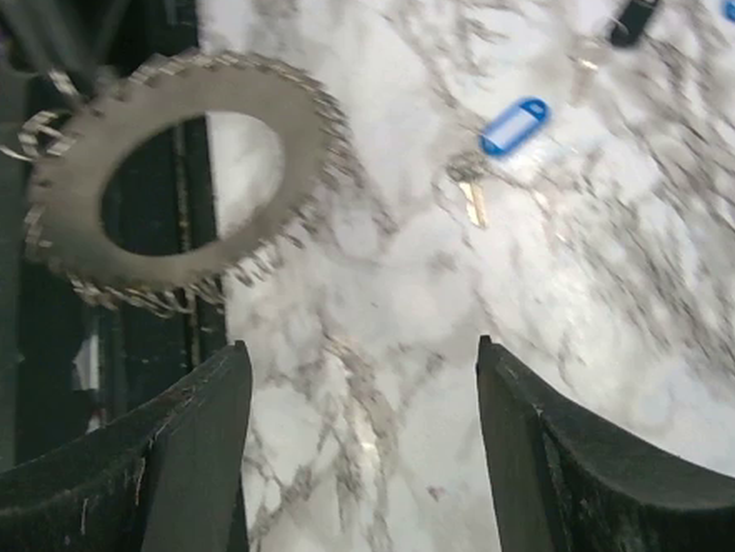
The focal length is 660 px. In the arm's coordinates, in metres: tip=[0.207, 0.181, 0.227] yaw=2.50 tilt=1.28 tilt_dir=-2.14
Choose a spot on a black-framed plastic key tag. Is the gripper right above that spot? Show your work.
Black-framed plastic key tag: pixel (630, 22)
Spot straight below the gripper: (477, 466)
Error right in the picture ≈ 0.114 m
Error up in the picture ≈ 0.261 m
Picture right, in the arm's axes = (cos(yaw), sin(yaw)) = (cos(2.50), sin(2.50)) = (-0.801, 0.598)
Picture up, in the arm's axes = (-sin(yaw), cos(yaw)) = (-0.598, -0.801)
Move = error right × picture right + error up × picture up = 0.114 × (-0.801, 0.598) + 0.261 × (-0.598, -0.801) = (-0.247, -0.141) m
Target = tip + move = (0.207, 0.181) + (-0.247, -0.141) = (-0.040, 0.040) m
Distance to move = √((-0.247)² + (-0.141)²) = 0.284 m
Lined up (within 0.02 m)? 0.284 ≥ 0.02, so no
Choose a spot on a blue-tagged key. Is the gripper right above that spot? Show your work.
Blue-tagged key: pixel (512, 127)
Spot straight below the gripper: (477, 466)
Error right in the picture ≈ 0.035 m
Error up in the picture ≈ 0.200 m
Picture right, in the arm's axes = (cos(yaw), sin(yaw)) = (cos(2.50), sin(2.50)) = (-0.801, 0.598)
Picture up, in the arm's axes = (-sin(yaw), cos(yaw)) = (-0.598, -0.801)
Move = error right × picture right + error up × picture up = 0.035 × (-0.801, 0.598) + 0.200 × (-0.598, -0.801) = (-0.148, -0.139) m
Target = tip + move = (0.207, 0.181) + (-0.148, -0.139) = (0.059, 0.042) m
Distance to move = √((-0.148)² + (-0.139)²) = 0.203 m
Lined up (within 0.02 m)? 0.203 ≥ 0.02, so no
